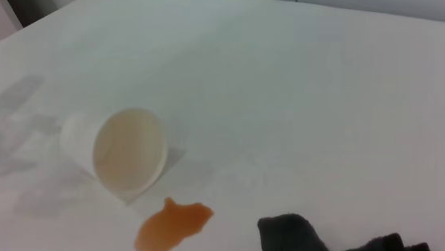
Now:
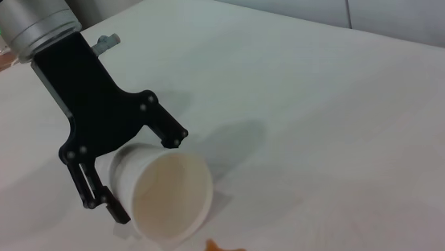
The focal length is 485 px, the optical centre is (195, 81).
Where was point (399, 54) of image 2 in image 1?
[340, 21]
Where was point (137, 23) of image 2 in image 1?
[93, 10]
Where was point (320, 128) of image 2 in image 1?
[269, 91]
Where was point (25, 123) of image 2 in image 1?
out of view
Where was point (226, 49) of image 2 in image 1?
[180, 28]
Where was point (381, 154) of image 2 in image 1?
[323, 109]
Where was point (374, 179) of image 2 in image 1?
[317, 131]
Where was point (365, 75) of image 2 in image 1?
[309, 41]
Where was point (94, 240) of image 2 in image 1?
[57, 210]
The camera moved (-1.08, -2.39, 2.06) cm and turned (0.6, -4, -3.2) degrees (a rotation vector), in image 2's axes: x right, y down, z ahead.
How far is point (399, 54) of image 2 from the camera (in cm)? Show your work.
Same point in image 1: (340, 21)
Lens distortion: small
With the camera's turn undone = (340, 21) rotated by (-0.6, 4, 3.2) degrees = (381, 34)
Disparity in y = 34 − 54 = -20 px
Pixels from centre = 34 − 81 = -47 px
Depth = (focal length × move down − pixels from centre × move ahead) ÷ disparity = (485 × (-2.39) − (-47) × 2.06) ÷ (-20) = (-1159.15 − (-96.82)) ÷ (-20) = -1062.33 ÷ (-20) = 53.1 cm
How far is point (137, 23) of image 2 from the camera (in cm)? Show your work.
Same point in image 1: (93, 10)
Lens distortion: small
With the camera's turn undone = (93, 10) rotated by (-0.6, 4, 3.2) degrees = (132, 11)
Disparity in y = 11 − 23 = -12 px
Pixels from centre = 11 − 81 = -70 px
Depth = (focal length × move down − pixels from centre × move ahead) ÷ disparity = (485 × (-2.39) − (-70) × 2.06) ÷ (-12) = (-1159.15 − (-144.2)) ÷ (-12) = -1014.95 ÷ (-12) = 84.6 cm
